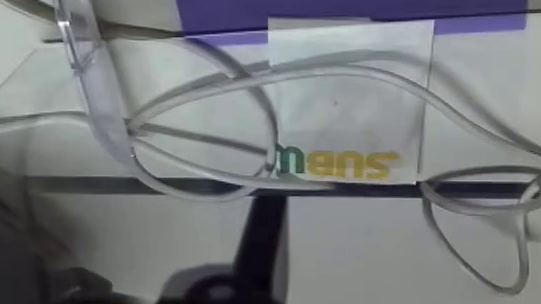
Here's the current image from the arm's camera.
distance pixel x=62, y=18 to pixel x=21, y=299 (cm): 29.2
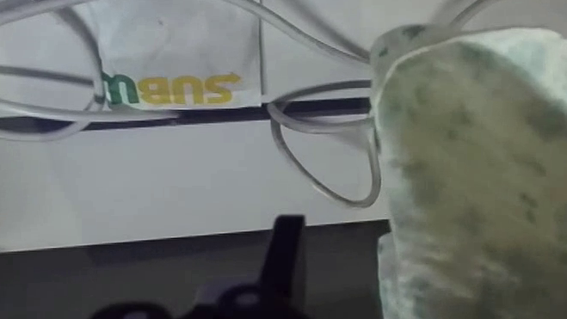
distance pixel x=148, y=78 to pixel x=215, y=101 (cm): 5.5
